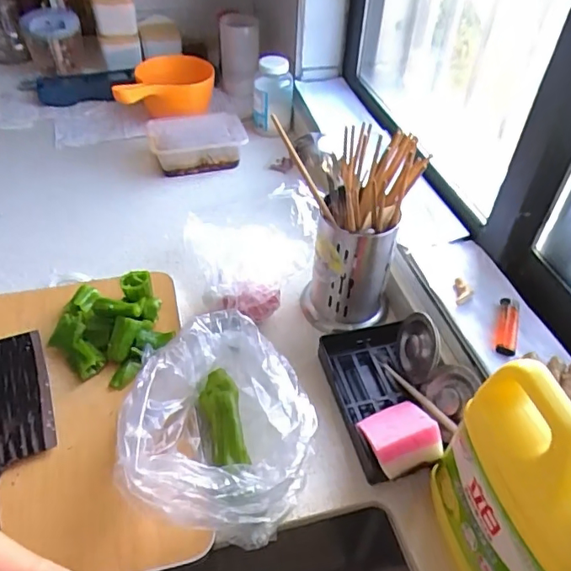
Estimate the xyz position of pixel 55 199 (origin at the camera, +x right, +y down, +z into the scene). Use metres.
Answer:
(-0.454, -0.170, 1.030)

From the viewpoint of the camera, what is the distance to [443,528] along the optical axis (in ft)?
1.74

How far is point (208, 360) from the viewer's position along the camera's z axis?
1.818 feet

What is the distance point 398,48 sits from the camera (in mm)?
1155

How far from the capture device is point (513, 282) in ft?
2.40

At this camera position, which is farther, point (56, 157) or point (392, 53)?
point (392, 53)

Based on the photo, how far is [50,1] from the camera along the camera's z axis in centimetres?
110.3

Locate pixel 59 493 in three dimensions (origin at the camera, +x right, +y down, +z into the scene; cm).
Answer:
(-23.0, 21.1, 53.1)

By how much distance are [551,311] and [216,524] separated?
1.817 feet

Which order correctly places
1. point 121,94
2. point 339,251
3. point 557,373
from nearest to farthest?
1. point 557,373
2. point 339,251
3. point 121,94

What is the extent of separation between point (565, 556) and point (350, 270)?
0.36 meters

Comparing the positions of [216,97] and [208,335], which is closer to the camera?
[208,335]

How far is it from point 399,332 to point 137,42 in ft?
2.93

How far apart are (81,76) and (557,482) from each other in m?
1.14

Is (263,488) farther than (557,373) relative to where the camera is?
No

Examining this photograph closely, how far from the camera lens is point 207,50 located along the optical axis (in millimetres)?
1372

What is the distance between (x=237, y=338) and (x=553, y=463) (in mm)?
336

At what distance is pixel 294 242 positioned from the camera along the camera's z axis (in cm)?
70.4

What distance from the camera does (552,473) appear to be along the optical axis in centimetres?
36.7

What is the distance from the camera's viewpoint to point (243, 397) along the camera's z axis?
0.61 metres

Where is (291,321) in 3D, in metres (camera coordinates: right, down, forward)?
(0.009, 0.050, 0.729)

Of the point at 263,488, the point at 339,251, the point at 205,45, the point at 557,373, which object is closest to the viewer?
the point at 263,488

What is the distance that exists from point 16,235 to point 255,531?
79.3cm
